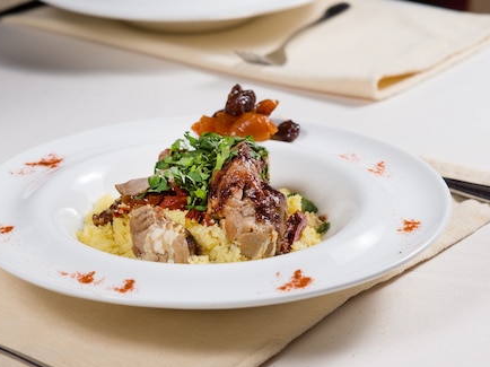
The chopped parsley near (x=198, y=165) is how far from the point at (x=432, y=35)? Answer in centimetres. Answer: Around 42.8 centimetres, point to point.
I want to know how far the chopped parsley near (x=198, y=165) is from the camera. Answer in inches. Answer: I'd say 34.0 inches.
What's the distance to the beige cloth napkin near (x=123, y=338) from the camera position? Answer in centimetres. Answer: It's roughly 79.3 centimetres from the lens.
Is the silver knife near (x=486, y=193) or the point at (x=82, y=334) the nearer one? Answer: The point at (x=82, y=334) is nearer.
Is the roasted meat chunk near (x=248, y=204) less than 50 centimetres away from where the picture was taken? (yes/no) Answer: No
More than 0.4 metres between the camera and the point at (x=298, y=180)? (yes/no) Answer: Yes
